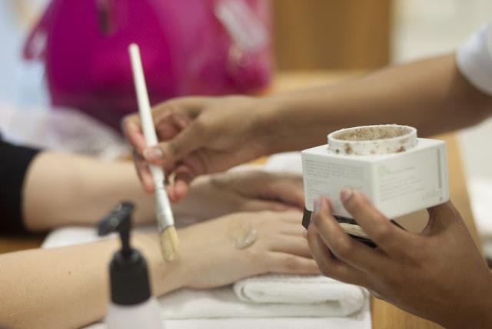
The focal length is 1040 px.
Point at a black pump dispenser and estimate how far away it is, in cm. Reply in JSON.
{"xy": [125, 260], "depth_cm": 63.0}
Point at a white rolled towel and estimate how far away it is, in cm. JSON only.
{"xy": [302, 293], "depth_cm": 81.3}
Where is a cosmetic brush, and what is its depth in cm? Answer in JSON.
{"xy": [154, 169], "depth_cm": 90.5}
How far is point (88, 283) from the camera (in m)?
0.823
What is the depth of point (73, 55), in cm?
127.0
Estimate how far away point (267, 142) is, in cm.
99.2
